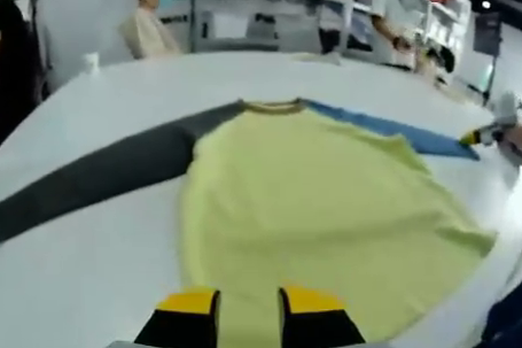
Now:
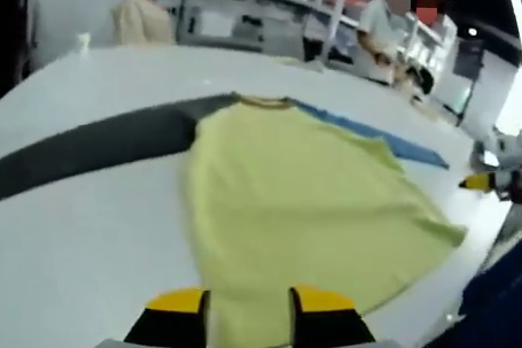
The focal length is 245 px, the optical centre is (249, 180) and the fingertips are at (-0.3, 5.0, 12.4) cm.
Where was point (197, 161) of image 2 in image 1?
[194, 186]
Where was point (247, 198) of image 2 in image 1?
[249, 222]
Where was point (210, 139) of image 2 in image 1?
[209, 159]
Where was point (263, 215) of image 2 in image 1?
[267, 241]
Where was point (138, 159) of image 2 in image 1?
[139, 186]
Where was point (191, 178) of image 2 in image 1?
[185, 206]
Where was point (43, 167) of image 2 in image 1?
[52, 200]
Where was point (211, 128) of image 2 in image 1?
[211, 146]
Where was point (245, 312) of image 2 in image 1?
out of view
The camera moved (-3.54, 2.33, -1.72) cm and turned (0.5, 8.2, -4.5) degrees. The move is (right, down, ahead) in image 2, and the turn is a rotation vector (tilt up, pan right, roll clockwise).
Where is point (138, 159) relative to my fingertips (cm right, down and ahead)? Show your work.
In image 1: (139, 186)
Lens distortion: small
With the camera's turn undone = (139, 186) rotated by (-0.5, -8.2, 4.5) degrees = (93, 178)
Shift in x = 93 − 138 = -45 px
Pixels from centre = 93 − 249 = -156 px
Depth = (focal length × move right − pixels from centre × move ahead) / shift = (245 × (-3.54) − (-156) × (-1.72)) / (-45) = (-867.3 − 268.32) / (-45) = -1135.62 / (-45) = 25.2 cm
Right of the camera ≈ -12.4 cm
Down from the camera ≈ -2.4 cm
Offset = (right, down, depth) − fingertips = (-12.4, -2.4, 25.2) − (-0.3, 5.0, 12.4) = (-12.1, -7.4, 12.8) cm
Is that point where the fingertips would close? no
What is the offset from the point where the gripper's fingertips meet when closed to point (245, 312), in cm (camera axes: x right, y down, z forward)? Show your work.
In image 1: out of view, so can't triangulate
Estimated depth ≈ 15.1 cm
Right of the camera ≈ -0.2 cm
Down from the camera ≈ 9.0 cm
Offset = (right, down, depth) − fingertips = (-0.2, 9.0, 15.1) − (-0.3, 5.0, 12.4) = (0.1, 4.0, 2.7) cm
Is that point where the fingertips would close? no
